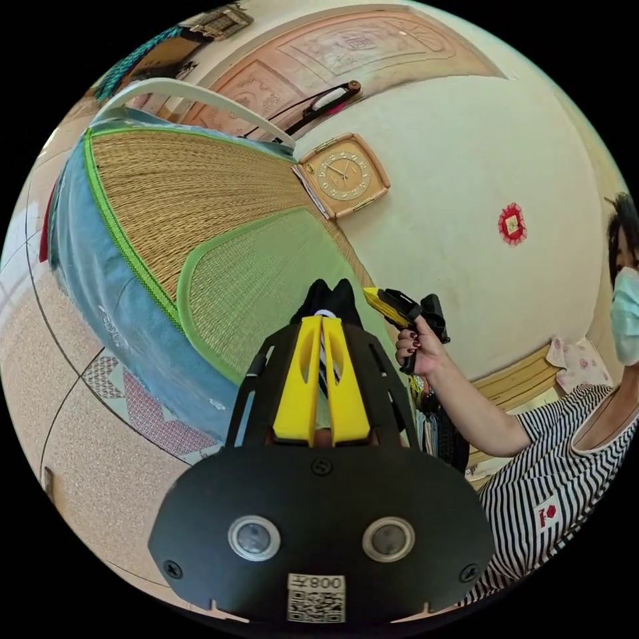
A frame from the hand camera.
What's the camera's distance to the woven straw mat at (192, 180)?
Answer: Approx. 21.5 centimeters.
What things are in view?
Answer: A bed with mats, a clock, a red wall decoration, a carved door, a tiled floor, a person, and black and yellow grippers are in view.
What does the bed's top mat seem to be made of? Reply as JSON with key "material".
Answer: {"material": "woven straw"}
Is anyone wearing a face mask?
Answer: Yes, the person at right.
